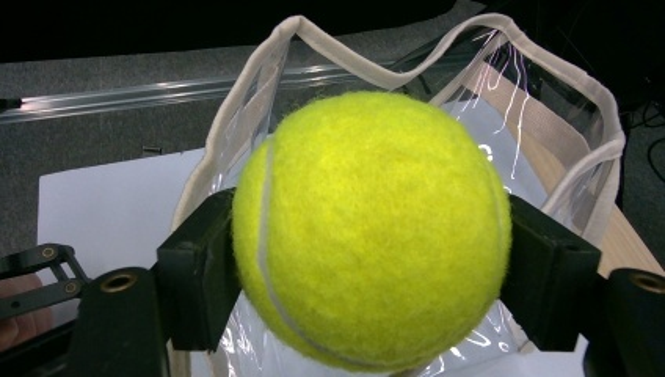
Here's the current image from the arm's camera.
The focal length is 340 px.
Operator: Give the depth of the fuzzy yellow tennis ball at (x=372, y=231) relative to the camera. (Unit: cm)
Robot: 6.2 cm
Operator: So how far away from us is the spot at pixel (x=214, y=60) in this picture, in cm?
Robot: 128.0 cm
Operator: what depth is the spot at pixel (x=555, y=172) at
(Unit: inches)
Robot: 16.1 in
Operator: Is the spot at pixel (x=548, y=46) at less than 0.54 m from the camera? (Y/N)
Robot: N
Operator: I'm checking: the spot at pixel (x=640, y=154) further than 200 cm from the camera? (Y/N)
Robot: N
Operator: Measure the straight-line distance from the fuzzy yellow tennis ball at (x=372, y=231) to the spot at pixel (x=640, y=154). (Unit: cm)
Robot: 167.3 cm
